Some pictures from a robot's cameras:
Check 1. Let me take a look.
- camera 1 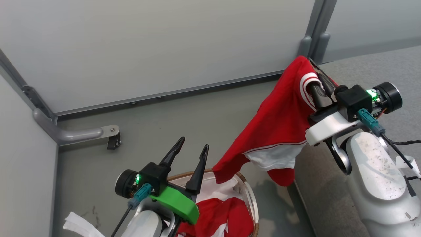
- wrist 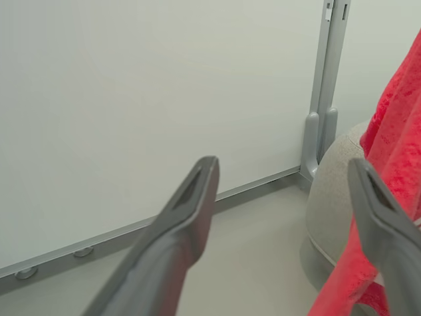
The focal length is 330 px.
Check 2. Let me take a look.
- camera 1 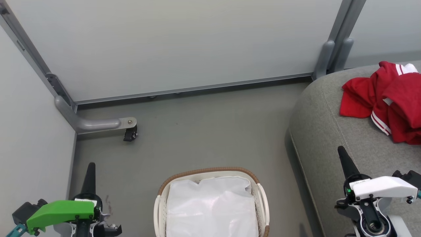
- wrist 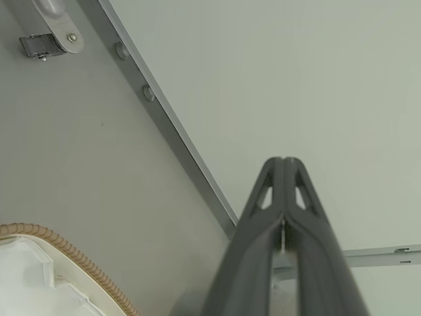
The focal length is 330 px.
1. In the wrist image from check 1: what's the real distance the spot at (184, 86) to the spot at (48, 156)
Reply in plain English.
Close to 26 centimeters.
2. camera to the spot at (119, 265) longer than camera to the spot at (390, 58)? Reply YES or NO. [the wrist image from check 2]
YES
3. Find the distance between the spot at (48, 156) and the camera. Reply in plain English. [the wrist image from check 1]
Estimated at 59 centimeters.
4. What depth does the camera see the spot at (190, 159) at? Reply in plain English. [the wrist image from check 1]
Maybe 72 centimeters.
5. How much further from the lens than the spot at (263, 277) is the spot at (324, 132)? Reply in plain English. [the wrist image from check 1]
The spot at (324, 132) sits 18 centimeters further back.
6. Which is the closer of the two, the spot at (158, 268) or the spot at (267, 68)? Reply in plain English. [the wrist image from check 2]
The spot at (267, 68), by the look of it.
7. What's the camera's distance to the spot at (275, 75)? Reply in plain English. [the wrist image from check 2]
The spot at (275, 75) sits about 60 centimeters away.
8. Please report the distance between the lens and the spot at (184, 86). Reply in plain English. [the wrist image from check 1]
Depth: 63 centimeters.
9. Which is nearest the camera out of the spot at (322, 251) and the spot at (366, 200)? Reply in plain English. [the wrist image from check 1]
The spot at (366, 200) is in front.
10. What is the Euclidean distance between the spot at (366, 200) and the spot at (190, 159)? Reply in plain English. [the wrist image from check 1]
64 centimeters or so.
